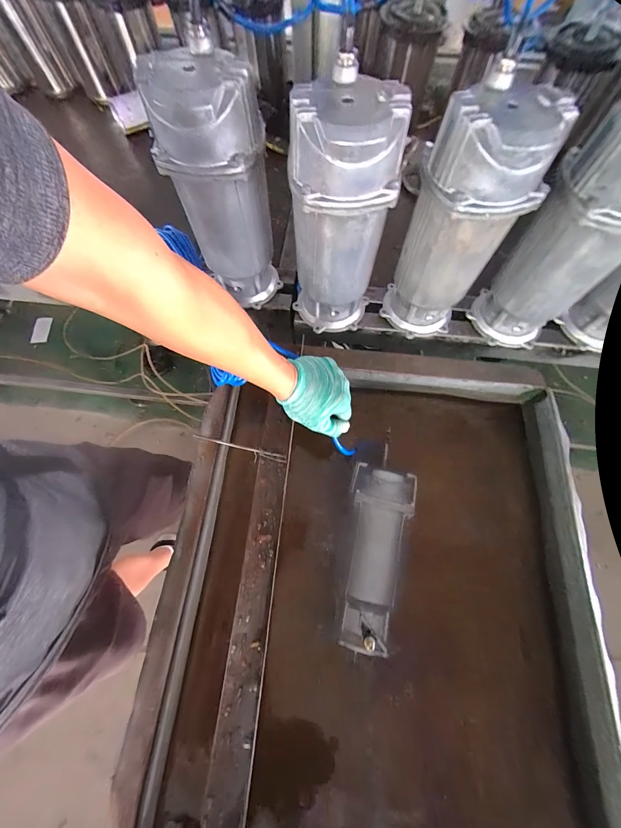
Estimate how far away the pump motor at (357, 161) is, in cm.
43.0
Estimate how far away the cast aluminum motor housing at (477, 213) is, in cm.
42.6
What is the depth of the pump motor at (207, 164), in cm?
44.3
